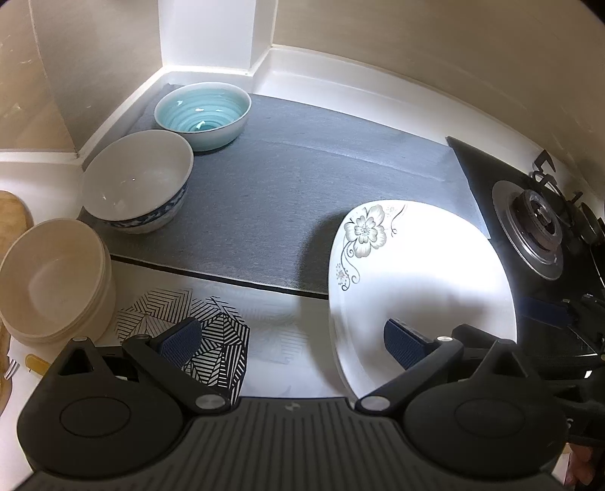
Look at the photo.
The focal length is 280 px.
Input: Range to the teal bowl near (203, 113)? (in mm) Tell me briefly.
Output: Roughly 340 mm from the viewpoint.
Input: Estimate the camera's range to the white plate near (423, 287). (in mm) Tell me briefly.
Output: I'd say 265 mm.
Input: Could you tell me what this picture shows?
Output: Two black gripper jaws reach over a kitchen counter with a few bowls, a floral white plate, a grey mat and a stove burner.
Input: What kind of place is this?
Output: It looks like a kitchen counter in a corner, with a stove burner on the right.
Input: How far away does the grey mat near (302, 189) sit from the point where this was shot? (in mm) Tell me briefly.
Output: Somewhere near 307 mm.
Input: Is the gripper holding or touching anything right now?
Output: The right gripper seems to be holding a white plate with a floral design, while the left one looks empty.
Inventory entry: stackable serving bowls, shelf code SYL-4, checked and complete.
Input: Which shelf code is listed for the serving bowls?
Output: SYL-4
